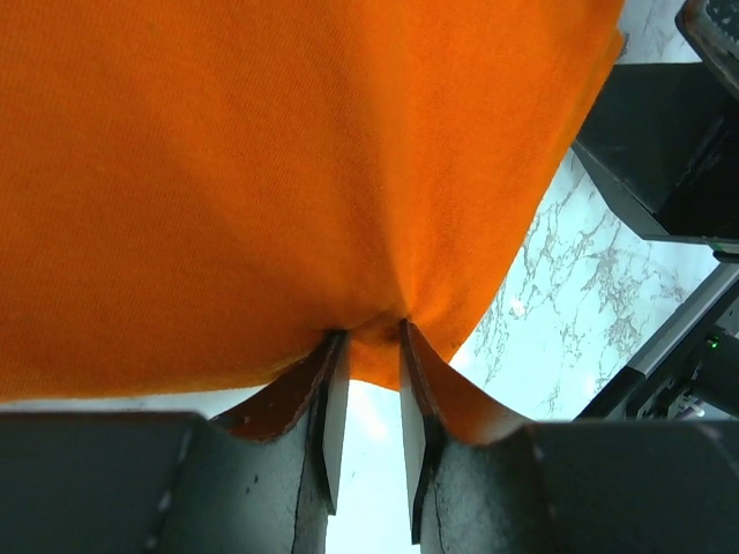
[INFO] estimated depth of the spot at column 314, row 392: 9.0 cm
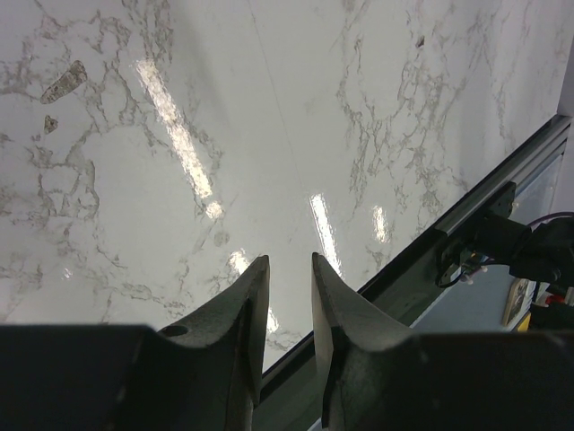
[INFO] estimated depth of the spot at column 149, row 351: 4.0 cm
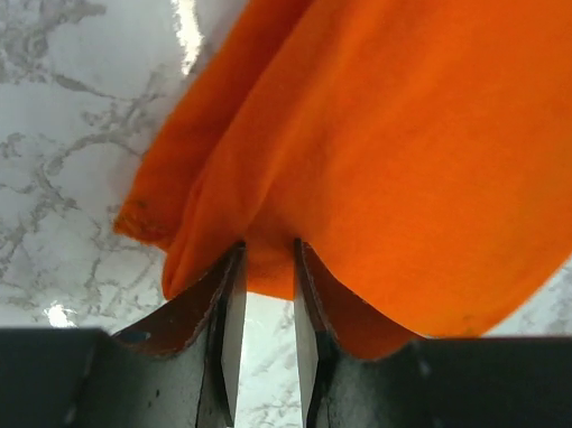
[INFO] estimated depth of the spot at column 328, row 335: 7.9 cm
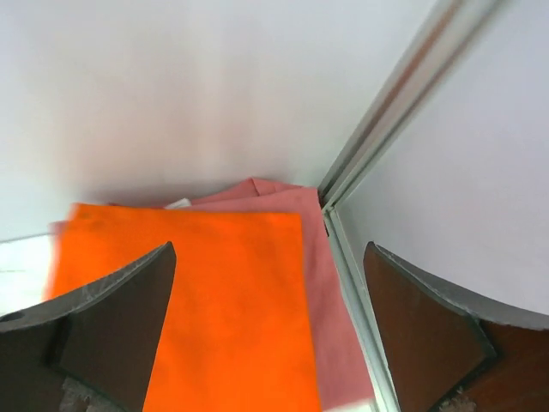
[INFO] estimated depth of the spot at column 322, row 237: 35.8 cm
